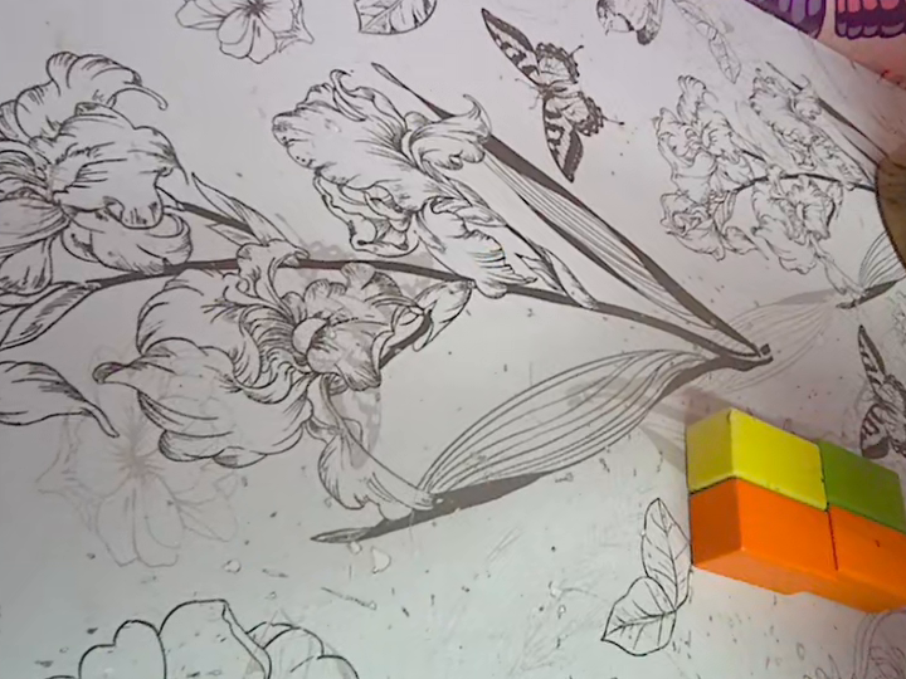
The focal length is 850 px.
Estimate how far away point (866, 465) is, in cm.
42.3
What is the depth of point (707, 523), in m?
0.365
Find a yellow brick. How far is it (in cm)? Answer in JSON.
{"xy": [750, 450], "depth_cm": 37.3}
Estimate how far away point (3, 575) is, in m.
0.220
